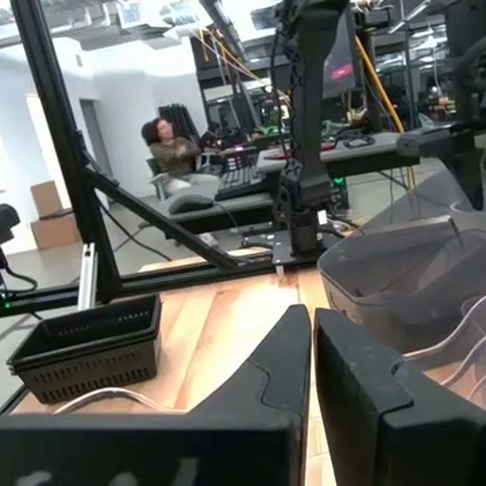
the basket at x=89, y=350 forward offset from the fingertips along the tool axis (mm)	308
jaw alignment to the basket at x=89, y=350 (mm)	213 to the left and 218 down
